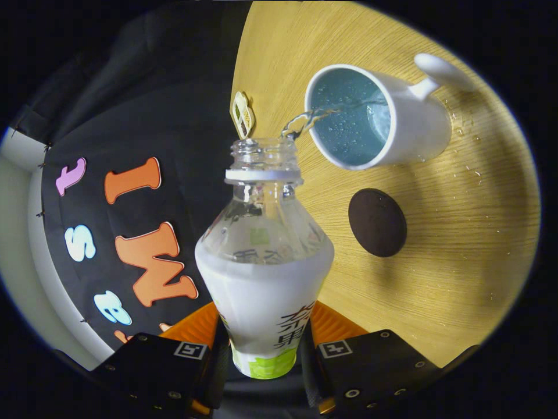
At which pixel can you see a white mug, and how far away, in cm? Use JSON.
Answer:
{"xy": [410, 125], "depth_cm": 8.2}

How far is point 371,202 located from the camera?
25.2cm

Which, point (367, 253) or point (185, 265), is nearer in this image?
point (367, 253)

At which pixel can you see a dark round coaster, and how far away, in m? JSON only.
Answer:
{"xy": [378, 222], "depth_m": 0.249}

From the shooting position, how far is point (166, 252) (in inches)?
24.48

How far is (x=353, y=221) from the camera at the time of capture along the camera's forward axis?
0.299 meters

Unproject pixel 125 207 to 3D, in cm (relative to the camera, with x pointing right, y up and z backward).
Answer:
(-63.8, 1.8, -60.7)

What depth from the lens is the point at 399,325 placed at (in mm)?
239

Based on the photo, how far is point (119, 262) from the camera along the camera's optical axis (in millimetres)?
566

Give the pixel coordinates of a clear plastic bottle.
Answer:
[264, 273]

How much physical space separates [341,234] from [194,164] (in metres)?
0.635

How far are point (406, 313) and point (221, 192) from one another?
0.718 m

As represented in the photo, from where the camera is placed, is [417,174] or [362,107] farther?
[417,174]

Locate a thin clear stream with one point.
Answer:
[307,121]

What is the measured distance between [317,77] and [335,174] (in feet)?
0.741

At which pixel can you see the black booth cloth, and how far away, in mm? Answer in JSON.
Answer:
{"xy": [142, 116], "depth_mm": 664}

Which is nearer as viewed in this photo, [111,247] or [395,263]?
[395,263]

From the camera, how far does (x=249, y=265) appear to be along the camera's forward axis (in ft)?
0.233

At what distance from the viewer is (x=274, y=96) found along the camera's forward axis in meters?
0.378

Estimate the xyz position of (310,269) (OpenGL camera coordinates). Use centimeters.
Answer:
(1.3, -2.8, -7.5)

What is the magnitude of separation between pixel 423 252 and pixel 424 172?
0.386ft

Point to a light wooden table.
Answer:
(445, 256)

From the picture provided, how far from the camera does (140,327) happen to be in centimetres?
53.2
